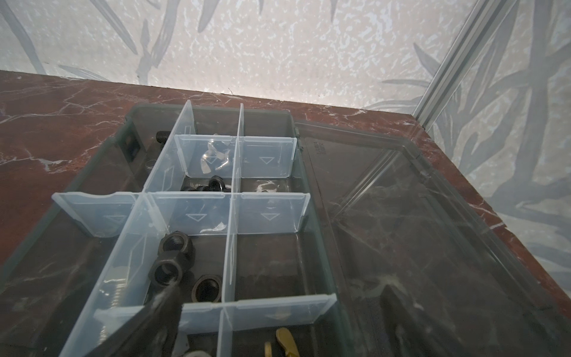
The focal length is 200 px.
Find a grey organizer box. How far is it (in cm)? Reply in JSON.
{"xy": [141, 216], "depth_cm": 14.1}
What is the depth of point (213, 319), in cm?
11.5
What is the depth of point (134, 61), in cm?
40.1
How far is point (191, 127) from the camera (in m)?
0.247
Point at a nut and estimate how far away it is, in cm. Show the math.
Position in the image: (171, 264)
Opposite edges: (155, 259), (181, 279)
Size in the image = sqrt((181 - 155)**2 + (279 - 259)**2) = 33 px
Actual size ~ 2.3 cm
Distance = focal length * actual size / size in the image = 200 * 2.3 / 33 = 13.9 cm
